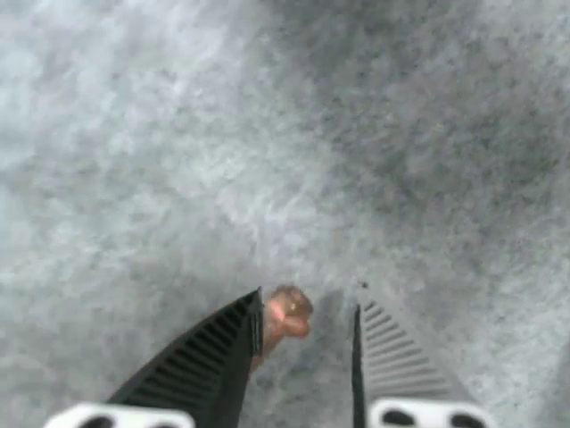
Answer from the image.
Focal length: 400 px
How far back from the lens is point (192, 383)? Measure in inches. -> 3.3 inches
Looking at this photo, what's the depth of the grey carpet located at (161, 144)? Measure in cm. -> 11.9 centimeters
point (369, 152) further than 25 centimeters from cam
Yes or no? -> no
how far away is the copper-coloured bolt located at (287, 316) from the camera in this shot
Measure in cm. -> 12.1 centimeters
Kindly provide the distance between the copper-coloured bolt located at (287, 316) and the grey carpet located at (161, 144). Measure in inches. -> 2.5 inches
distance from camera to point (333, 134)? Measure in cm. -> 13.0 centimeters
